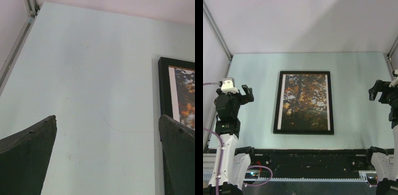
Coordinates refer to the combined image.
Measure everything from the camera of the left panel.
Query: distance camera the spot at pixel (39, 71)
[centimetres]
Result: Around 43.4 cm.
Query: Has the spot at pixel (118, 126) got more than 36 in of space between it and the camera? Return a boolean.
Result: False
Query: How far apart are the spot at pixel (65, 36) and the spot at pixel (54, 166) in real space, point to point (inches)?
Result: Around 13.6 in.
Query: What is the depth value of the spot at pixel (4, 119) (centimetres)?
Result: Around 36.7 cm.
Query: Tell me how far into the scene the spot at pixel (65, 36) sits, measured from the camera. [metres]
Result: Around 0.500 m.
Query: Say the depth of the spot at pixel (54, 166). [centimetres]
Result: Around 32.8 cm.
